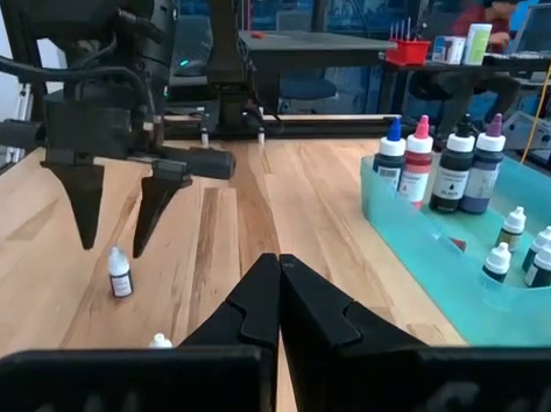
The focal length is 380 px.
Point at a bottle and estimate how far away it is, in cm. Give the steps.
Location: (119, 276)
Opposite edges: (116, 245), (122, 297)
Size in pixels = √((122 − 116)² + (297 − 245)²) = 52 px
Physical size ≈ 4.7 cm
Depth = focal length × physical size ÷ size in pixels = 380 × 4.7 ÷ 52 = 34.3 cm
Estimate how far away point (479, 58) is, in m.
2.124
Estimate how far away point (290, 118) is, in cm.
82.4
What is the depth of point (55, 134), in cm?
25.6
